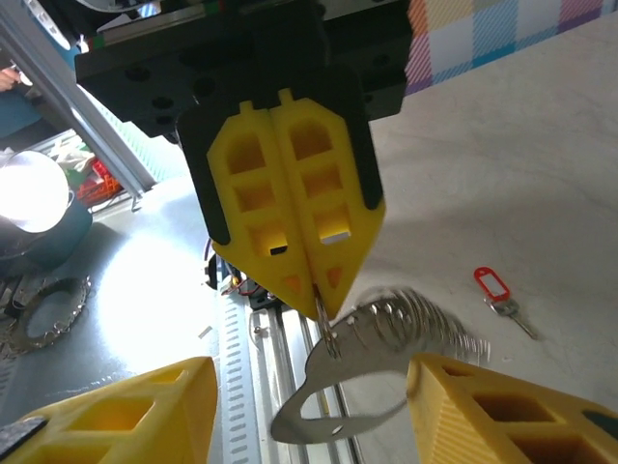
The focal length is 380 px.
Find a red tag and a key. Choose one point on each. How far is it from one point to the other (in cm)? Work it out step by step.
Red tag: at (496, 290), depth ≈ 41.0 cm
Key: at (507, 308), depth ≈ 39.5 cm
Offset in the image plane ≈ 1.7 cm
Depth offset = 41.0 - 39.5 = 1.5 cm
Straight-line distance = sqrt(offset in the image plane^2 + depth offset^2) = sqrt(1.7^2 + 1.5^2) = 2.3 cm
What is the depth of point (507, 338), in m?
0.377
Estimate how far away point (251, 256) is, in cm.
10.5
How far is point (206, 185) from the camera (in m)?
0.103
